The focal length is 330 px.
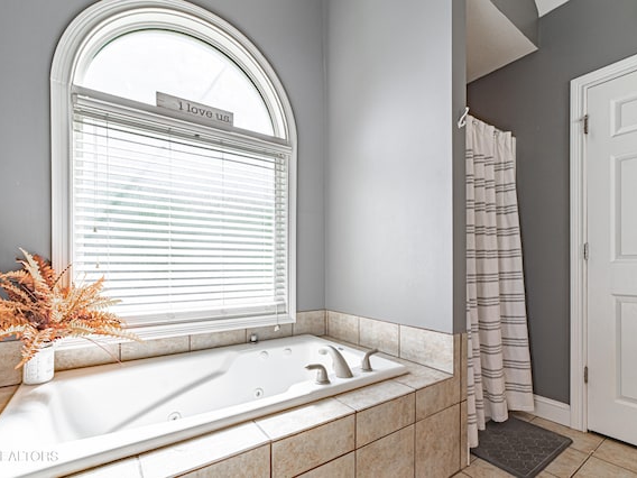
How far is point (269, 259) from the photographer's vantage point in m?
2.11

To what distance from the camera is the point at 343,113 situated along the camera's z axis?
2139 millimetres

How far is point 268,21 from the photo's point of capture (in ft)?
6.78

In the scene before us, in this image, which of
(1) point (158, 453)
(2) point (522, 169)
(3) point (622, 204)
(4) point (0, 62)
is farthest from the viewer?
(2) point (522, 169)

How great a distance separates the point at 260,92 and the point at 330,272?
49.0 inches

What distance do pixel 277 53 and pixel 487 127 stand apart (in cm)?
136

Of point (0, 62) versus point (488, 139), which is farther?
point (488, 139)

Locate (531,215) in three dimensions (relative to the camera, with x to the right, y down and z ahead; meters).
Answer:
(1.42, -0.15, 2.22)

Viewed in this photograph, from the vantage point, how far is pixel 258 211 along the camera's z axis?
6.76ft

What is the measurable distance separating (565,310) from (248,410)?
78.9 inches

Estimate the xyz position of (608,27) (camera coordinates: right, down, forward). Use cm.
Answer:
(165, -121, 189)

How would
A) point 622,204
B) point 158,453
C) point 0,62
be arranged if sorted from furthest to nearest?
point 622,204
point 0,62
point 158,453

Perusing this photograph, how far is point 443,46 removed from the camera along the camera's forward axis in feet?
5.11

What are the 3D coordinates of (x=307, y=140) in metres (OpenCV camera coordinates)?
(-0.07, -0.66, 2.22)

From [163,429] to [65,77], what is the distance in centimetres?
152

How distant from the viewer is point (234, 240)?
198cm

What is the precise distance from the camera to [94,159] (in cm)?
156

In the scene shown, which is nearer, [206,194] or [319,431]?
[319,431]

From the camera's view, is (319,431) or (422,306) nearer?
(319,431)

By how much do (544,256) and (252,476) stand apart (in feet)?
6.97

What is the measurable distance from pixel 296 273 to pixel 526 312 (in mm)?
1556

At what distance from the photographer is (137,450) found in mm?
891

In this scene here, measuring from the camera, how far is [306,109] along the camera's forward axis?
222 cm
